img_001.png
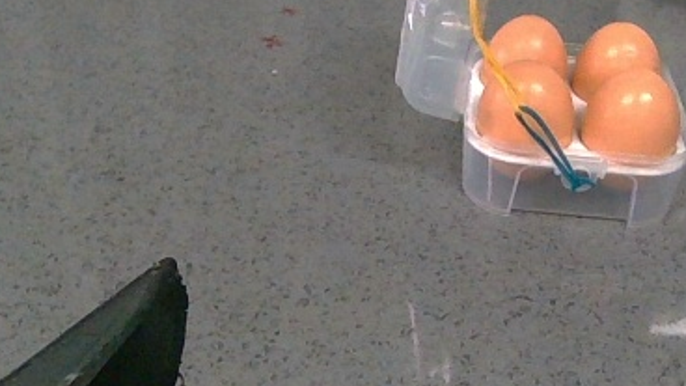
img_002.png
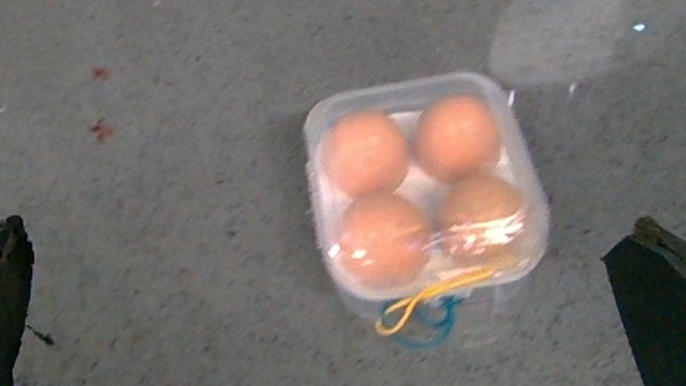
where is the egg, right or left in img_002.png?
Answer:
Right
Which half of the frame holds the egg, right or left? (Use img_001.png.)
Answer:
Right
